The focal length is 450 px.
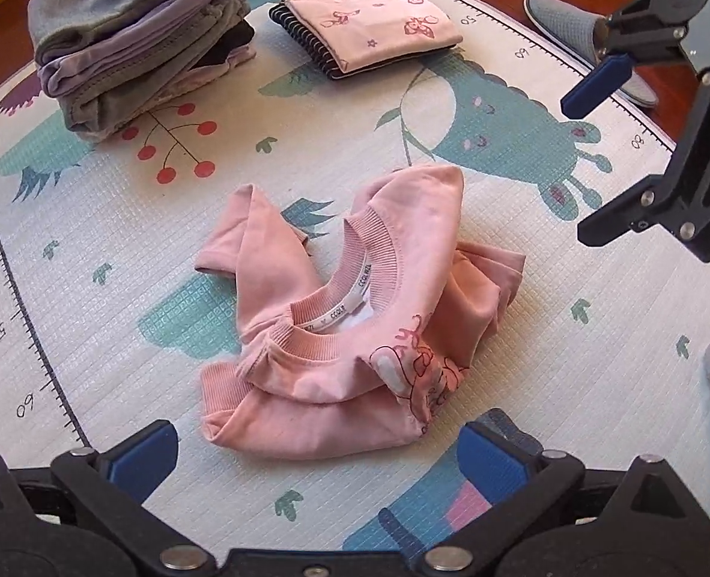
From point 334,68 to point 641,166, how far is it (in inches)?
15.48

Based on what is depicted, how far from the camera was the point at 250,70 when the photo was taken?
0.520 meters

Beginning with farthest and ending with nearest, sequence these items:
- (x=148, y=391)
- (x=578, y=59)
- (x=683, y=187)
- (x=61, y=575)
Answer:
(x=578, y=59)
(x=148, y=391)
(x=683, y=187)
(x=61, y=575)

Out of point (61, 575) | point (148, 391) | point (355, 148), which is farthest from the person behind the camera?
point (355, 148)

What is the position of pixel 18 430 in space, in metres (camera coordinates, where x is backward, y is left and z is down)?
(-0.335, 0.332, 0.136)

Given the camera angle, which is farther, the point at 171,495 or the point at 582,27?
the point at 582,27

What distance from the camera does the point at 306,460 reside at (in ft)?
1.076

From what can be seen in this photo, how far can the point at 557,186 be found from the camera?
444mm

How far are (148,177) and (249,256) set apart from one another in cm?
19.3

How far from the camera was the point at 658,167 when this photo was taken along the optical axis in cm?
46.5

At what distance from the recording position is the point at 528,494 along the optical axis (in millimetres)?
76

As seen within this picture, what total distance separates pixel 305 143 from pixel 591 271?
0.324 metres

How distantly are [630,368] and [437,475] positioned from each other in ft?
0.702

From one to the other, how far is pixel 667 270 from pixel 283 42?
554 millimetres

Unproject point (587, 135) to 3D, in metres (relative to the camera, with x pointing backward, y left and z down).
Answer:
(-0.479, -0.289, -0.192)

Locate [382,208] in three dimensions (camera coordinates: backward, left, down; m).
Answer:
(-0.336, -0.022, -0.060)

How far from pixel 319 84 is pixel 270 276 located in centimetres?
28.0

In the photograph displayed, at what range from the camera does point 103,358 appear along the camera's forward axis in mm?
367

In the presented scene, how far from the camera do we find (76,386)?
35.5 centimetres

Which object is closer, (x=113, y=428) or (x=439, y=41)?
(x=113, y=428)

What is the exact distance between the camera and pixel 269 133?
0.472 m

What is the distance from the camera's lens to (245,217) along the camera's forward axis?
398 millimetres

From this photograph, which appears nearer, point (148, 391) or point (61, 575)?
point (61, 575)
